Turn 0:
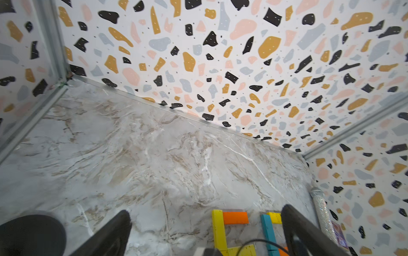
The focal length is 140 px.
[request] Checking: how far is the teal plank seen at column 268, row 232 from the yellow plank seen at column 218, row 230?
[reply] 17.6 centimetres
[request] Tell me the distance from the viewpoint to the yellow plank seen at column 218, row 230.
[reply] 37.6 centimetres
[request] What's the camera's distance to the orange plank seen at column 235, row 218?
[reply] 41.9 centimetres
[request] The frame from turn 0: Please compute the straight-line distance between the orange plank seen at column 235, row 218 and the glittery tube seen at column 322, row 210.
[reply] 42.4 centimetres
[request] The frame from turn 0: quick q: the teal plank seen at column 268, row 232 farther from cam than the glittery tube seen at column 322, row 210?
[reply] no
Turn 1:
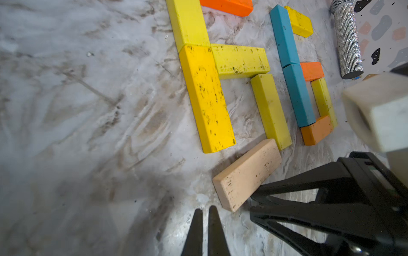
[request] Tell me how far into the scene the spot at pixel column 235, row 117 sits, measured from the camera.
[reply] 16.1 centimetres
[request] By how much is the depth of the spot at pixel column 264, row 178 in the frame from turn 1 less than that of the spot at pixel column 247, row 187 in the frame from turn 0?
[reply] 37.6 centimetres
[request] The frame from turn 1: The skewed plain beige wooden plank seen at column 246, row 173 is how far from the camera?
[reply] 13.6 centimetres
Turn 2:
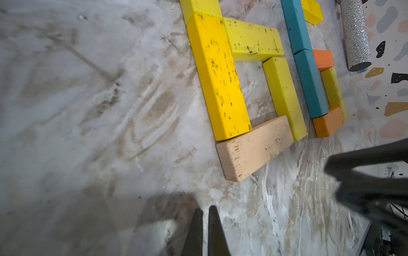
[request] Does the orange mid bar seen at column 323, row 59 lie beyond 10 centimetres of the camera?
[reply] yes
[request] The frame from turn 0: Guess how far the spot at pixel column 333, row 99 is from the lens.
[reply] 60.6 centimetres
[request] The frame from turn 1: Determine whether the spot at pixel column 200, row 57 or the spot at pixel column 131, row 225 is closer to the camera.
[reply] the spot at pixel column 131, row 225
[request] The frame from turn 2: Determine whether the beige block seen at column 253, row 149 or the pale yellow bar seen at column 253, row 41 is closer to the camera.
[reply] the beige block
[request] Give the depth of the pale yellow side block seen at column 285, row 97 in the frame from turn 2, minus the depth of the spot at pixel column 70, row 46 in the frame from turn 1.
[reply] 6.9 centimetres
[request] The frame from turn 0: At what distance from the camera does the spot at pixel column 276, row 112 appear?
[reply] 64.5 centimetres
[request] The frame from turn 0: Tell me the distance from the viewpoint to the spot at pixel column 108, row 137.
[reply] 40.1 centimetres
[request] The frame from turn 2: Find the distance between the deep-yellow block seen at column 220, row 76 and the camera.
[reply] 10.9 centimetres
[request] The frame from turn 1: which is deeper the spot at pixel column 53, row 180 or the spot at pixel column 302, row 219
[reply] the spot at pixel column 302, row 219
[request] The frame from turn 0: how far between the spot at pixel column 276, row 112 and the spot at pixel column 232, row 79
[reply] 26.3 centimetres
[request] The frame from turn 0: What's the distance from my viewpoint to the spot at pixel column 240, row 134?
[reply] 71.2 centimetres
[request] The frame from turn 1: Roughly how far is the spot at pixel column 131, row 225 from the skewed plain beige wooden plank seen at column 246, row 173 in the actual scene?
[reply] 9.9 centimetres
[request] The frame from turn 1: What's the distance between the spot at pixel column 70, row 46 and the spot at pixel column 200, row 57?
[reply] 9.1 centimetres
